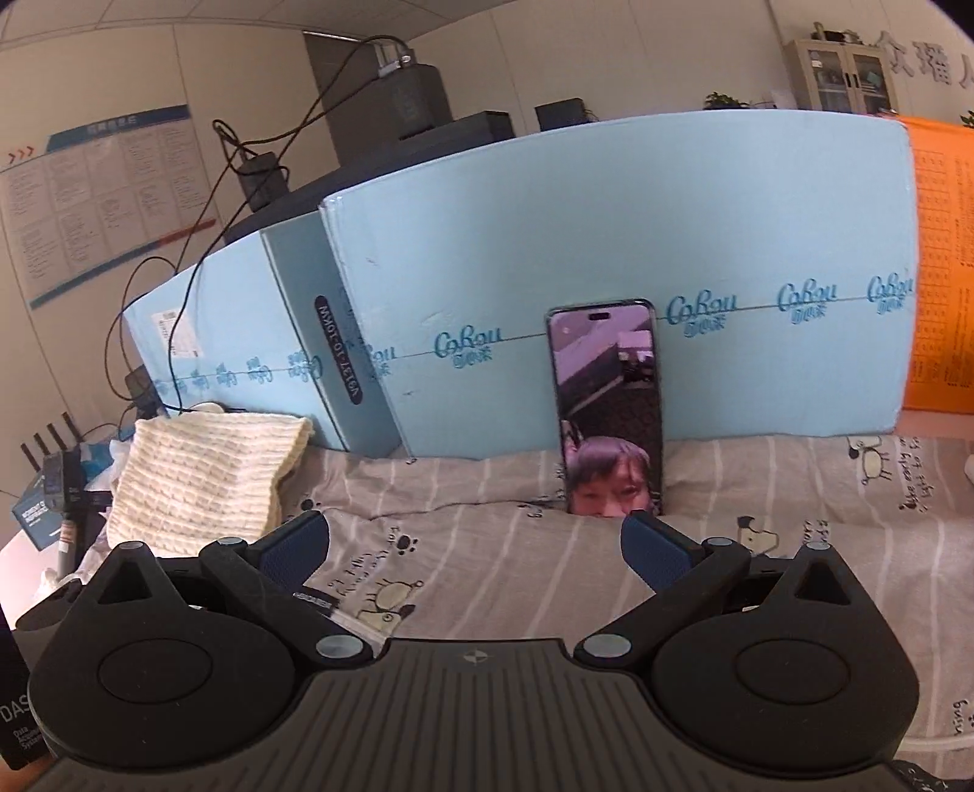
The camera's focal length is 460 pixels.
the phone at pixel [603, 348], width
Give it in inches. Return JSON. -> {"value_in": 2.9}
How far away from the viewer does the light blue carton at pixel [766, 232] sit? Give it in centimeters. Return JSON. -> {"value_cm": 24.4}
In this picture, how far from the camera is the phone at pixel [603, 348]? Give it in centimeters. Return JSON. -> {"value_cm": 29.6}
